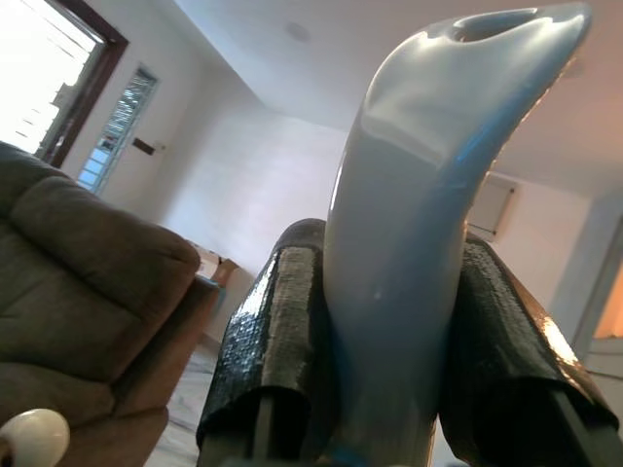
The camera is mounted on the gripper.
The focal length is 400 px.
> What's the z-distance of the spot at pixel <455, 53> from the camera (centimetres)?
6.3 cm
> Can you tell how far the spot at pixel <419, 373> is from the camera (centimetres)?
6.3 cm
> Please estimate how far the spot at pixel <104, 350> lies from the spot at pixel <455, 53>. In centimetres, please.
104.4 cm
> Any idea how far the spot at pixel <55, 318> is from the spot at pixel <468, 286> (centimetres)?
110.2 cm
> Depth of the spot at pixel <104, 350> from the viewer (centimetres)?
91.5 cm
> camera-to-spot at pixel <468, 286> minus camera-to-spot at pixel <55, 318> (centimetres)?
-87.1 cm
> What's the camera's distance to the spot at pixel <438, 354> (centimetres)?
6.2 cm
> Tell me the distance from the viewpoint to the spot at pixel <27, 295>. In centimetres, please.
97.5 cm
